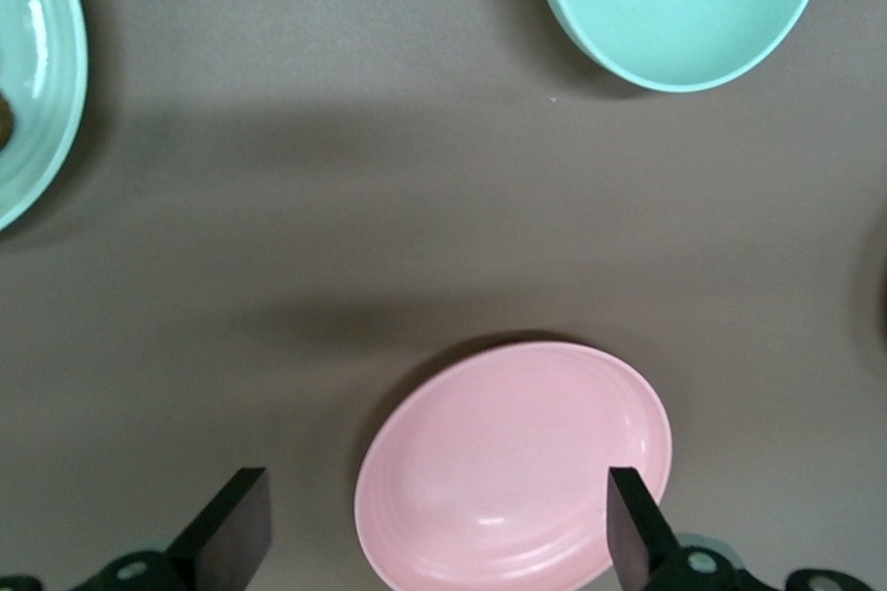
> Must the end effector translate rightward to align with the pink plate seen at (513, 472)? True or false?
True.
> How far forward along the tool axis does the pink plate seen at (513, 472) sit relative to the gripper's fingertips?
19.1 cm.
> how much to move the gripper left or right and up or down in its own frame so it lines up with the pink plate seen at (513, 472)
Right 3.4 cm, down 8.7 cm.
